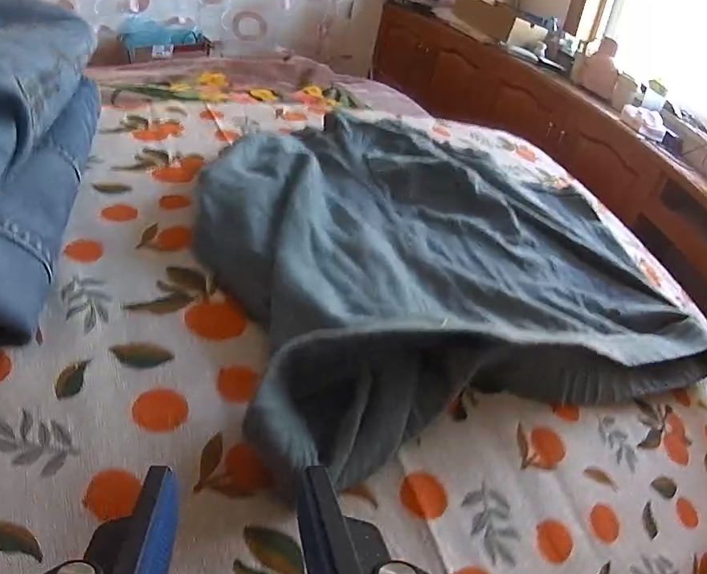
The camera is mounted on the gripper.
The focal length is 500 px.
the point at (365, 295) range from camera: 22 cm
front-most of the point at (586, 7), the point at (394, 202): The point at (394, 202)
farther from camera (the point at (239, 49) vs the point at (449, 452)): The point at (239, 49)
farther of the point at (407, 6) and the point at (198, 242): The point at (407, 6)
